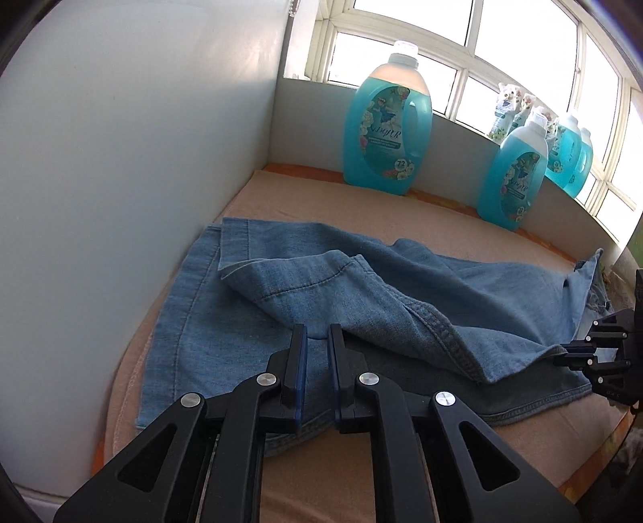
Does point (348, 447) lie farther from the camera than point (317, 227)? Yes or no?
no
Does point (193, 311) lie farther from the camera than point (357, 334)? Yes or no?
yes
Measure how far point (357, 334) and point (190, 76) are from each other.
about 24.5 cm
How far does point (190, 76) lie from the point of view of this shot?
about 14.2 cm
